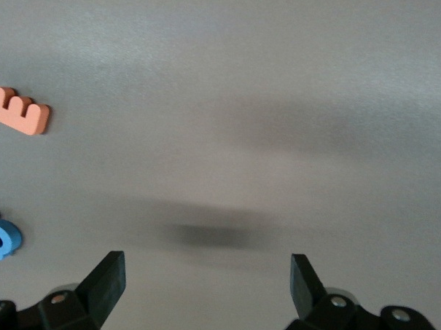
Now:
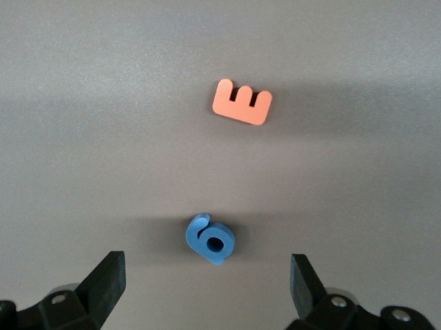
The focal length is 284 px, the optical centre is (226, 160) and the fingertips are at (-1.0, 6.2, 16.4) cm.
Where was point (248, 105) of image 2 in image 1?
[20, 115]
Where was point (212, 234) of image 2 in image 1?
out of view
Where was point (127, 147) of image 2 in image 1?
out of view
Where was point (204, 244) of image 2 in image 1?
out of view
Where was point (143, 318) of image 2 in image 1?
out of view
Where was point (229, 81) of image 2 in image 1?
[1, 89]
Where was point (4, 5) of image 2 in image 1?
out of view
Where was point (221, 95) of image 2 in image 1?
out of view
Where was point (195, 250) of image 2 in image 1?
out of view
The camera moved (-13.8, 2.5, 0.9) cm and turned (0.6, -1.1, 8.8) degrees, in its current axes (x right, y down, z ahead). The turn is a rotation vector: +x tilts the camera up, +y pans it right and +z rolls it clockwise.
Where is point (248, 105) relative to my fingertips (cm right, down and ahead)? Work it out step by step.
Same point in image 1: (20, 115)
Lens distortion: small
Without the rotation = (20, 115) rotated by (-0.6, 1.1, -8.8) degrees = (24, 150)
Disparity in x = 24 − 248 = -224 px
Pixels from centre = 24 − 226 = -202 px
Depth = (focal length × move right − pixels from centre × move ahead) / disparity = (284 × (-13.8) − (-202) × 0.9) / (-224) = (-3919.2 − (-181.8)) / (-224) = -3737.4 / (-224) = 16.7 cm
Right of the camera = (x − centre x) × depth / focal length = (248 − 226) × 16.7 / 284 = 1.3 cm
Down from the camera = (y − centre y) × depth / focal length = (105 − 160) × 16.7 / 284 = -3.2 cm
From the fingertips = (right, down, depth) − fingertips = (1.3, -3.2, 16.7) − (-1.0, 6.2, 16.4) = (2.3, -9.4, 0.3) cm
Is that point where the fingertips would close? no
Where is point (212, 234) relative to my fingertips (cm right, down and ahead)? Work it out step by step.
Same point in image 1: out of view, so can't triangulate
Depth by eye ≈ 18.3 cm
Right of the camera = (x − centre x) × depth / focal length = (212 − 226) × 18.3 / 284 = -0.9 cm
Down from the camera = (y − centre y) × depth / focal length = (234 − 160) × 18.3 / 284 = 4.8 cm
From the fingertips = (right, down, depth) − fingertips = (-0.9, 4.8, 18.3) − (-1.0, 6.2, 16.4) = (0.1, -1.4, 1.9) cm
Is that point where the fingertips would close? no
